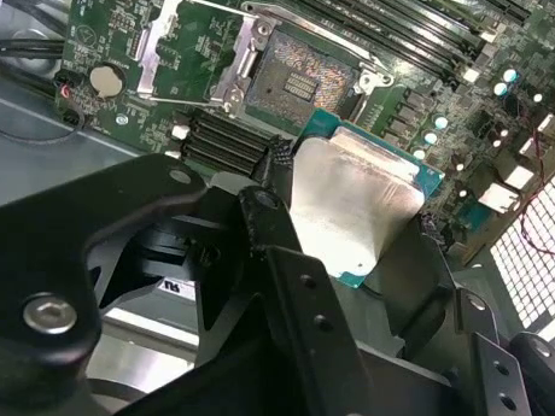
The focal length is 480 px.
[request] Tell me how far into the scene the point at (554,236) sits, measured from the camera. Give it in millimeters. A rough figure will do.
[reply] 267
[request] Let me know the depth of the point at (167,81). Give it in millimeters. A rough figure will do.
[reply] 317
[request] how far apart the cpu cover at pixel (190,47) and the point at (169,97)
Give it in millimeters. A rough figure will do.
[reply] 36
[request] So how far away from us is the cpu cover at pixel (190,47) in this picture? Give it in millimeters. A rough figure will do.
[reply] 304
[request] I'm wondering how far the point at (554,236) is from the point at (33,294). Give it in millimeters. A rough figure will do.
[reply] 280
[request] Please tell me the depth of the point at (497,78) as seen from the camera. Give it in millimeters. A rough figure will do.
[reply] 294
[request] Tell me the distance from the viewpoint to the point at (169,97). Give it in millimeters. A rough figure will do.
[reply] 323
